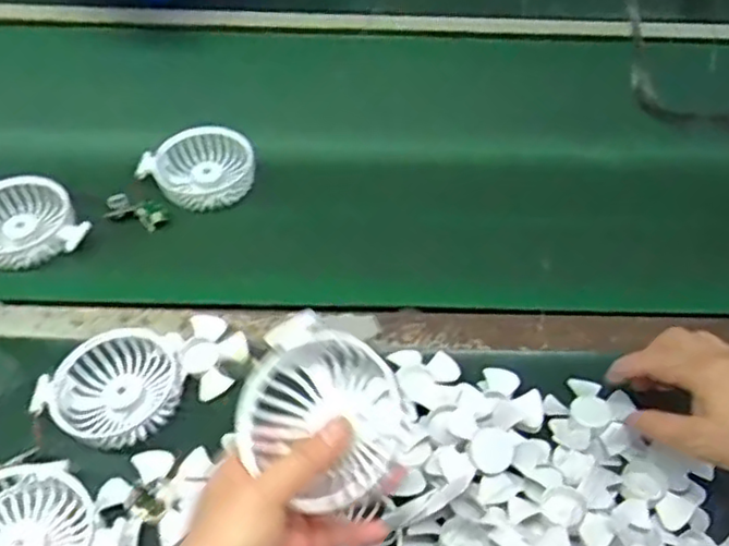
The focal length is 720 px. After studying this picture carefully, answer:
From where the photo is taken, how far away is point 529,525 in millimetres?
469

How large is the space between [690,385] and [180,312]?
406 mm

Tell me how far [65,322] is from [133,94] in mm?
489

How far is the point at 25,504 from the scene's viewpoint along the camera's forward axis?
1.597 feet

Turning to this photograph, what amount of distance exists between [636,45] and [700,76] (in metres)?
0.13

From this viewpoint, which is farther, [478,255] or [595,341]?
[478,255]

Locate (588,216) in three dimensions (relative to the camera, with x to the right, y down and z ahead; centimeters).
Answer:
(24.4, -6.2, 76.4)

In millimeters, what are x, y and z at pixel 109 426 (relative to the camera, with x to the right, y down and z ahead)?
(-186, 113, 540)

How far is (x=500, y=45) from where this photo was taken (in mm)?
904

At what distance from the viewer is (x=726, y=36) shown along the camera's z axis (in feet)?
2.88

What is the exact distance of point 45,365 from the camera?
0.59 m

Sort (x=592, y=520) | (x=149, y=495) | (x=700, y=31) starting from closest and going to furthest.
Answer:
(x=592, y=520) < (x=149, y=495) < (x=700, y=31)

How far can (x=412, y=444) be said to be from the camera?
51.0 centimetres

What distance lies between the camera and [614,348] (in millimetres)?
581

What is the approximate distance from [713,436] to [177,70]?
817 mm

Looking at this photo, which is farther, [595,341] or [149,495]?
[595,341]

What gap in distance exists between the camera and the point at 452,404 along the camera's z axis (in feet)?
1.71

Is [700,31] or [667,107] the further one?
[667,107]

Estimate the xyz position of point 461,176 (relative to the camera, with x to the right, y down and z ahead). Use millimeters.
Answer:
(111, -110, 815)

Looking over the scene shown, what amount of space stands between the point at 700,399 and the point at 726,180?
1.320 ft

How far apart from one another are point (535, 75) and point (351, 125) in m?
0.26

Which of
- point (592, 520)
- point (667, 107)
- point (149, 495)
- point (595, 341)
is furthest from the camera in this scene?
point (667, 107)

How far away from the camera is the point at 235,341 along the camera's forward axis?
1.920ft
